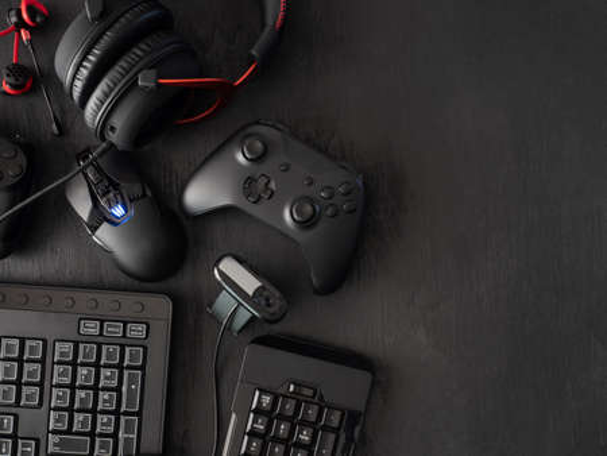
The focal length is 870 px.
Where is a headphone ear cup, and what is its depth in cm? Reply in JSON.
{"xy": [135, 101], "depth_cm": 66.8}
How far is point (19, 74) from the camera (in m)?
0.734
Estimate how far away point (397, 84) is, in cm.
76.3
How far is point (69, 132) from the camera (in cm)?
75.0
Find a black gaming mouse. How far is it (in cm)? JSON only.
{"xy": [127, 217], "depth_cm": 71.9}
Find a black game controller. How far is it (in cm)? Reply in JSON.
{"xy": [285, 194], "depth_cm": 72.8}
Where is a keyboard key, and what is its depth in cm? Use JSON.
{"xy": [131, 391], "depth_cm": 71.8}
